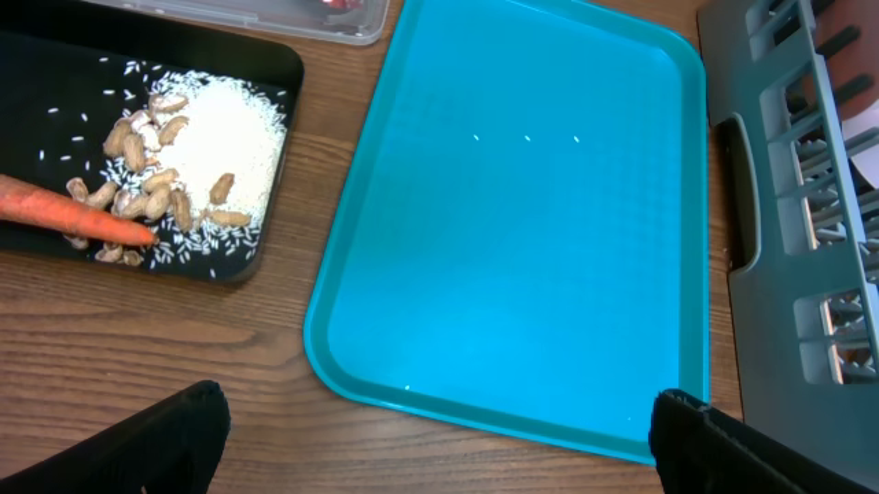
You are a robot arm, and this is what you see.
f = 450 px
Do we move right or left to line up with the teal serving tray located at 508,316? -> Hmm, right.
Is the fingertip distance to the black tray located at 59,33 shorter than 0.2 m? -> No
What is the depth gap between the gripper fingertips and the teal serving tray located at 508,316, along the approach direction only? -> 21.1 cm forward.
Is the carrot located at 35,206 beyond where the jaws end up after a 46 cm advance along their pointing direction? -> No
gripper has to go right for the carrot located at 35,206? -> No
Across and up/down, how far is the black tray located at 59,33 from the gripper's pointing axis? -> Aligning the claw with the black tray located at 59,33 in the gripper's own frame takes 28.9 cm left and 7.1 cm up.
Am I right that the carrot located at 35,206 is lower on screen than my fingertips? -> No.
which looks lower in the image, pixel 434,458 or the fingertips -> In the image, pixel 434,458 appears lower than the fingertips.
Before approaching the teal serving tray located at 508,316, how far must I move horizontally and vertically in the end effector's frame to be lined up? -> Move the gripper 5.2 cm right and 12.3 cm down.
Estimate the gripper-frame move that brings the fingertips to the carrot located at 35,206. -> The hand-frame displacement from the fingertips to the carrot located at 35,206 is 25.4 cm left, 2.6 cm down and 18.9 cm forward.
